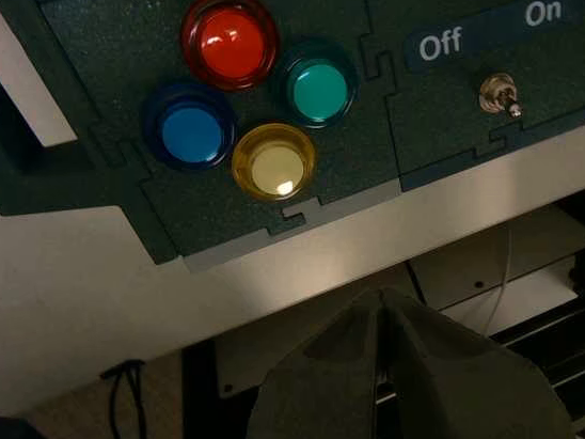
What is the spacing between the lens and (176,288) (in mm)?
299

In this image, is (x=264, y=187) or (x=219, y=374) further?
(x=219, y=374)

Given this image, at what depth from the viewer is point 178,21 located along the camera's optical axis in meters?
0.156

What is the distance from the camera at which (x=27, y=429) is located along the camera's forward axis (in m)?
0.212

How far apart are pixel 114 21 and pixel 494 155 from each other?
0.533 feet

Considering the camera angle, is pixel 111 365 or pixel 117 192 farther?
pixel 111 365

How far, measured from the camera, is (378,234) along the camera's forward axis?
0.314 m

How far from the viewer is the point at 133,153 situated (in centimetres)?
17.4

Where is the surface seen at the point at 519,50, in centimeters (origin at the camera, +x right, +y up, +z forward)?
(9.5, 7.1, 18.4)

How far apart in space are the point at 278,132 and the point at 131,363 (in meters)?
0.221

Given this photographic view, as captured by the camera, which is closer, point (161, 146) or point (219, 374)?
point (161, 146)

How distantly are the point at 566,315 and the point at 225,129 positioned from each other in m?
0.367

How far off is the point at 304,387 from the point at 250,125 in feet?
0.390

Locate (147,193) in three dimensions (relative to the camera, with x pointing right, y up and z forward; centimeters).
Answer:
(-5.4, 1.0, 18.2)

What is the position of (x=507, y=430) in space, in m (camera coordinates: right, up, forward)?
(0.033, -0.032, 0.066)

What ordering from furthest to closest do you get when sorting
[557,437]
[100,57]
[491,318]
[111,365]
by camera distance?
[491,318] > [111,365] > [100,57] > [557,437]

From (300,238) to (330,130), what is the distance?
0.416 feet

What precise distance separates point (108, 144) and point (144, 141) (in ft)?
0.042

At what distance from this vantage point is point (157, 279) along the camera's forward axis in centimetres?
29.2

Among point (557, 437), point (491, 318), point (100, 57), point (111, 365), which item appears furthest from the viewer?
point (491, 318)

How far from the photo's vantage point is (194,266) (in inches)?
7.97

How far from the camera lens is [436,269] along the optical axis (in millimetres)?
504

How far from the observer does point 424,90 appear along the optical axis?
0.184 m
